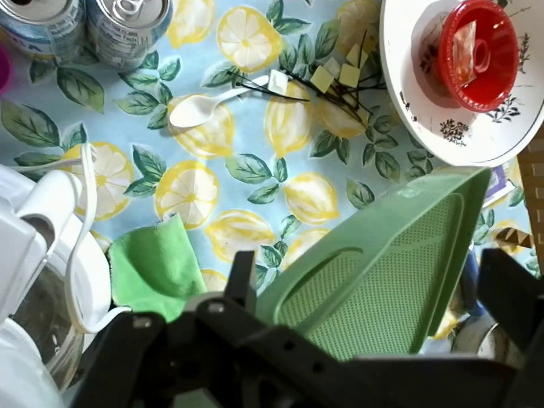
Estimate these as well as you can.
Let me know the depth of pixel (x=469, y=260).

62.1 centimeters

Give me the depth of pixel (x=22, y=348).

16.9 centimeters

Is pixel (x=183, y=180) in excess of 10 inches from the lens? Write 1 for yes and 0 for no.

1

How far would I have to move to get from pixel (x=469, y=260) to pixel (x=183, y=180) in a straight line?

44.3 centimeters

